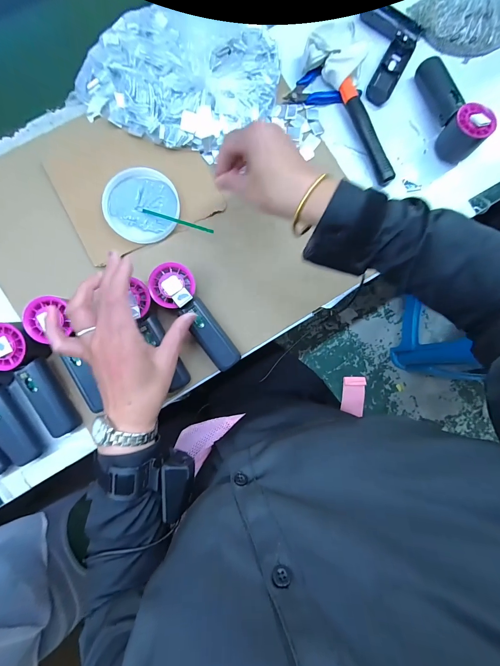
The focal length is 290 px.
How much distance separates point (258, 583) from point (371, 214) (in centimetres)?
28.2

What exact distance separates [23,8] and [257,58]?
1.379 ft

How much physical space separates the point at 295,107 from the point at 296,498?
51.2cm

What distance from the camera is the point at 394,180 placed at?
451 mm

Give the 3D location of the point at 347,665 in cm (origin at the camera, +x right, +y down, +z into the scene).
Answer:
(4.3, 14.6, 12.6)

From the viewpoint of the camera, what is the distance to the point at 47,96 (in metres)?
0.557

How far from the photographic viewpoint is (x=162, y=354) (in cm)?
30.6

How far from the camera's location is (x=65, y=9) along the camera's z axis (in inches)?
19.64

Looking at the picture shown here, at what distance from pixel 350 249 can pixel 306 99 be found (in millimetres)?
309

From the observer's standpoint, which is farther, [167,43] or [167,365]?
[167,43]

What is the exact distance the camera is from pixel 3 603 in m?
0.521

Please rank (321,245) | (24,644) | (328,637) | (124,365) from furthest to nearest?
(24,644)
(321,245)
(124,365)
(328,637)

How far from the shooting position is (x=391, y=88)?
0.448m

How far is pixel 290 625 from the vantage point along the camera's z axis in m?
0.143

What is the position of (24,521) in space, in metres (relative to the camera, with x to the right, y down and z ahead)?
(-0.475, 0.396, 0.604)

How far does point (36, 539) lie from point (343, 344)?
1086 millimetres

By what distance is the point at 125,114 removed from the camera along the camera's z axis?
0.407 meters

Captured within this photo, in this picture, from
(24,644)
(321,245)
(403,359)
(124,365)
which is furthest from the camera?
(403,359)

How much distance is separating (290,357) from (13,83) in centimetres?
72.5

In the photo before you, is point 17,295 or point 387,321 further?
point 387,321

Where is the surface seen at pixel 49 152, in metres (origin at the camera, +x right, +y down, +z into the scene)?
(-0.280, -0.252, 0.401)

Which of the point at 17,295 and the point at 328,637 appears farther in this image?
the point at 17,295

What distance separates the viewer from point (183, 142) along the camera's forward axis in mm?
411
